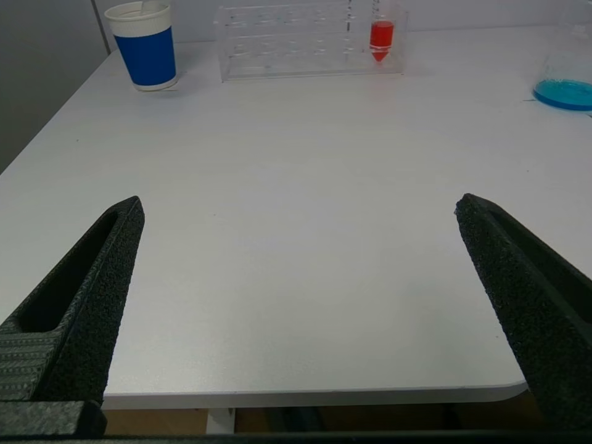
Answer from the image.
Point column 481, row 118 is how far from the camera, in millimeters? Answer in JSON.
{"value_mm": 434}
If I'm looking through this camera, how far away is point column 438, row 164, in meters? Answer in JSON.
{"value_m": 0.372}
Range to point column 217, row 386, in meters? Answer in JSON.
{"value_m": 0.219}
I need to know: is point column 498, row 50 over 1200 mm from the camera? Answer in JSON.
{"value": false}
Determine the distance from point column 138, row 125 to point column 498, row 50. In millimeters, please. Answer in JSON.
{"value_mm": 503}
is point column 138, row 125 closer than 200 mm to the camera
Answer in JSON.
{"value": false}
